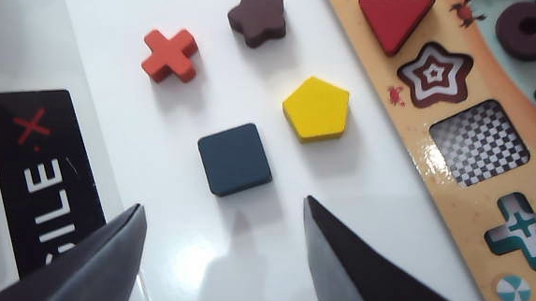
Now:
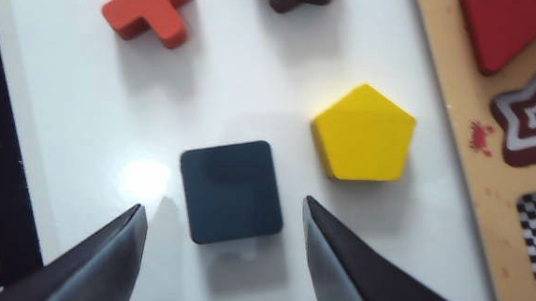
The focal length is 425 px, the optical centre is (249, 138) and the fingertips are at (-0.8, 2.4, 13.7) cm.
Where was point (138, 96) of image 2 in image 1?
[169, 115]
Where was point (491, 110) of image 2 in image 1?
[399, 77]
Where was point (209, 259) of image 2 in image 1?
[226, 209]
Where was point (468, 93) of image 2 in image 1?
[382, 69]
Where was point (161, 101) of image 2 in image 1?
[183, 115]
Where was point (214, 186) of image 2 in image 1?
[221, 155]
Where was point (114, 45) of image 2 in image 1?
[151, 87]
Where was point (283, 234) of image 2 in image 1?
[274, 182]
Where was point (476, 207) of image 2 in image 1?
[403, 139]
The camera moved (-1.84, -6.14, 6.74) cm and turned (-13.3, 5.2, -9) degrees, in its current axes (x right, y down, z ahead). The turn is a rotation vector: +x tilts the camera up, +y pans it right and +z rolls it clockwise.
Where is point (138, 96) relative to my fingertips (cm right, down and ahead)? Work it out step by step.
In image 1: (169, 115)
Lens distortion: small
Without the rotation = (169, 115) rotated by (13.3, -5.2, 9) degrees = (137, -5)
Shift in y = -5 - 96 = -101 px
Pixels from centre = -5 - 138 = -143 px
Depth = (focal length · move down - pixels from centre · move ahead) / shift = (425 · (-6.14) - (-143) · 6.74) / (-101) = (-2609.5 - (-963.82)) / (-101) = -1645.68 / (-101) = 16.3 cm
Right of the camera = (x - centre x) · depth / focal length = (138 - 249) · 16.3 / 425 = -4.3 cm
Down from the camera = (y - centre y) · depth / focal length = (96 - 138) · 16.3 / 425 = -1.6 cm
Offset = (right, down, depth) - fingertips = (-4.3, -1.6, 16.3) - (-0.8, 2.4, 13.7) = (-3.5, -4.0, 2.6) cm
Between the fingers? no
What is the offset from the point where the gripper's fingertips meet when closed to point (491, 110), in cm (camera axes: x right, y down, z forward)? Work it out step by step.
In image 1: (399, 77)
Lens distortion: small
Without the rotation = (399, 77) rotated by (13.3, -5.2, 9) degrees = (380, -3)
Shift in y = -3 - 110 = -113 px
Pixels from centre = -3 - 138 = -141 px
Depth = (focal length · move down - pixels from centre · move ahead) / shift = (425 · (-6.14) - (-141) · 6.74) / (-113) = (-2609.5 - (-950.34)) / (-113) = -1659.16 / (-113) = 14.7 cm
Right of the camera = (x - centre x) · depth / focal length = (491 - 249) · 14.7 / 425 = 8.4 cm
Down from the camera = (y - centre y) · depth / focal length = (110 - 138) · 14.7 / 425 = -1.0 cm
Offset = (right, down, depth) - fingertips = (8.4, -1.0, 14.7) - (-0.8, 2.4, 13.7) = (9.2, -3.4, 1.0) cm
Between the fingers? no
